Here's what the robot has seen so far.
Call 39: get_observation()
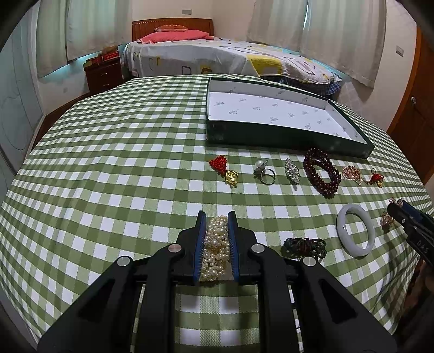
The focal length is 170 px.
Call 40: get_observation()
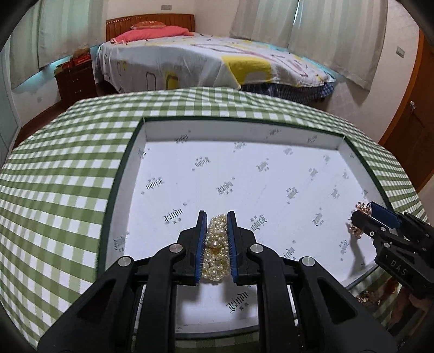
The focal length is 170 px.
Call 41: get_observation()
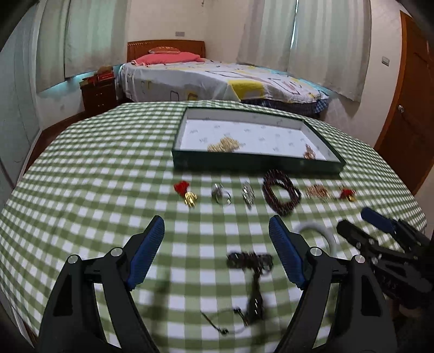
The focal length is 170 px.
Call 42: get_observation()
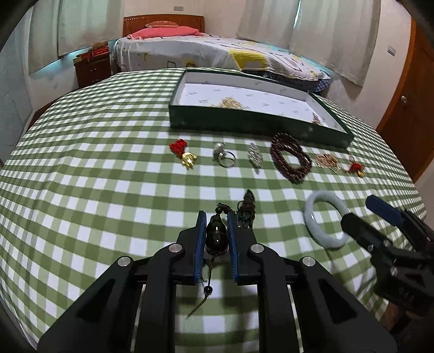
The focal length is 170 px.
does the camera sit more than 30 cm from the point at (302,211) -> no
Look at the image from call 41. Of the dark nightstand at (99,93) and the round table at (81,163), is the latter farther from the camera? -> no
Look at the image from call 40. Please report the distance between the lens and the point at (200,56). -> It's 39 cm away.
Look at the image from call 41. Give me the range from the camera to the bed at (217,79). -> Roughly 61 cm.
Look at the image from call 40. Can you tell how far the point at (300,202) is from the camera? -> I'd estimate 17 cm.
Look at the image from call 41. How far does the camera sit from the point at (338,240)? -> Approximately 17 cm.
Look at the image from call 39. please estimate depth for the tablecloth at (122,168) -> It's about 18 cm away.
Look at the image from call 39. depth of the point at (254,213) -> Roughly 16 cm.
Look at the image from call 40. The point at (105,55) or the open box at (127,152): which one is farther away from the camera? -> The point at (105,55) is more distant.
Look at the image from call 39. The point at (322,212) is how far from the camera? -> Estimated at 16 cm.
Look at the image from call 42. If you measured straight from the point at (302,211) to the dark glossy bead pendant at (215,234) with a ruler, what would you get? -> Around 10 cm.
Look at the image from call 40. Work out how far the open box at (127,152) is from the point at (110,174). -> Roughly 4 cm.
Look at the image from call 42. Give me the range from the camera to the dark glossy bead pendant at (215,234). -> 11 cm.
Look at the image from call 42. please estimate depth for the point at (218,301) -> Maybe 9 cm.
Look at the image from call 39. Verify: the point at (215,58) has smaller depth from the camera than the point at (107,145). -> no
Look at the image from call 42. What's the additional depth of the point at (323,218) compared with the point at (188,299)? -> Roughly 6 cm farther from the camera.
